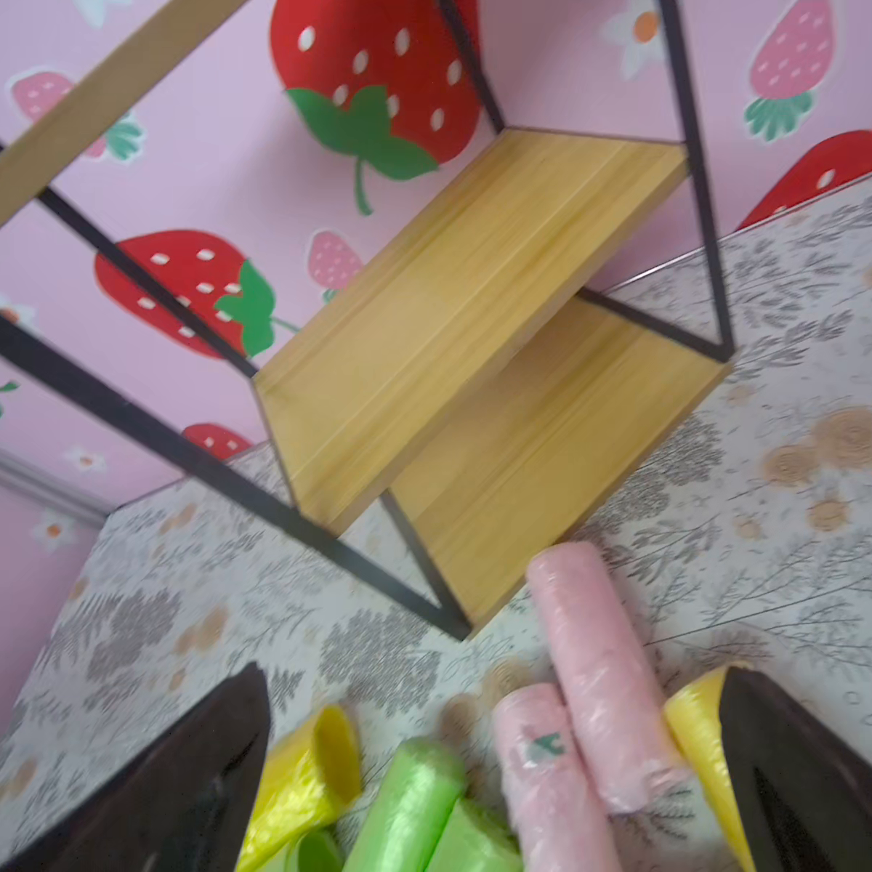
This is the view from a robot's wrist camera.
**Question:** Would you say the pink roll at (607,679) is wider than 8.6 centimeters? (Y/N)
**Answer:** N.

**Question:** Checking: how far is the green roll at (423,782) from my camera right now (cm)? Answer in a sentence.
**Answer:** Looking through the camera, the green roll at (423,782) is about 30.3 centimeters away.

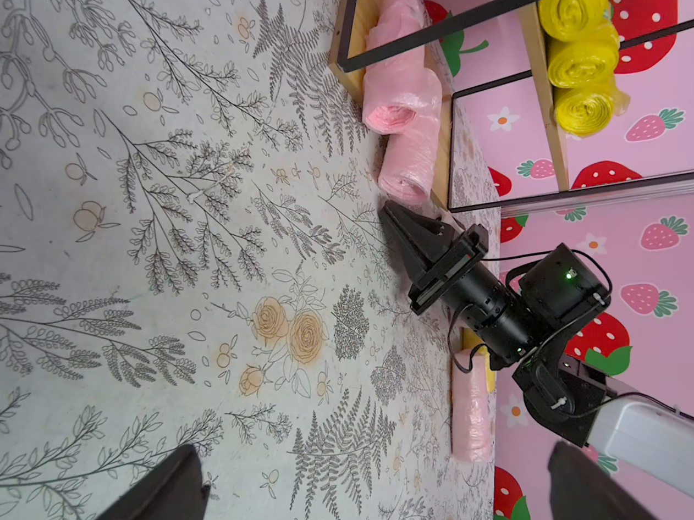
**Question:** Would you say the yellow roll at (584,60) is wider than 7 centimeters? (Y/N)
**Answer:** N.

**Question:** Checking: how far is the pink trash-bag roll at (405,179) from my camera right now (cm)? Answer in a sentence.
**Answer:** Looking through the camera, the pink trash-bag roll at (405,179) is about 38.8 centimeters away.

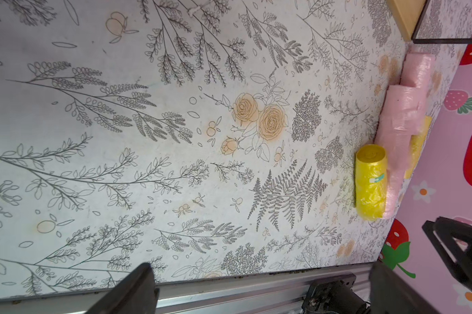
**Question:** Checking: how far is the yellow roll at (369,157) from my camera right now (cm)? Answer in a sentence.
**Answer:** Looking through the camera, the yellow roll at (369,157) is about 38.3 centimeters away.

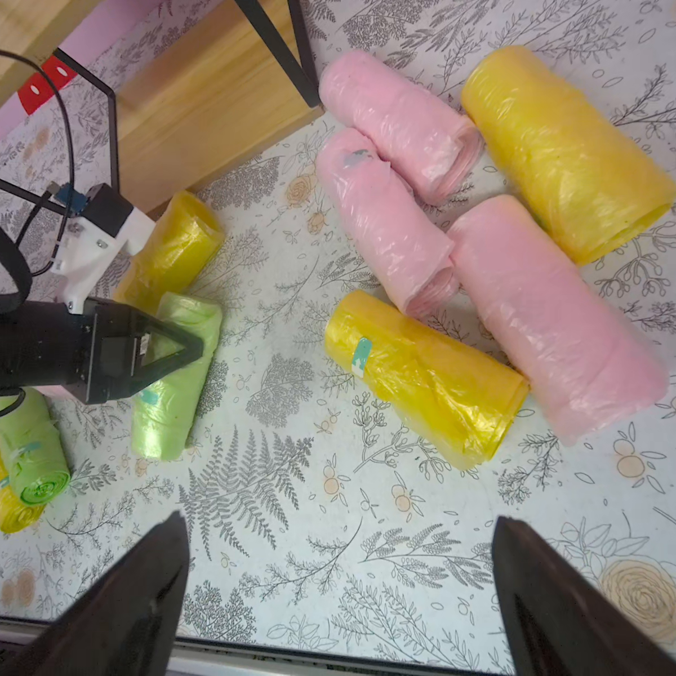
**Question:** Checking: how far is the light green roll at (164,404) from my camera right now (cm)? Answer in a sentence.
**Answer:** Looking through the camera, the light green roll at (164,404) is about 33.8 centimeters away.

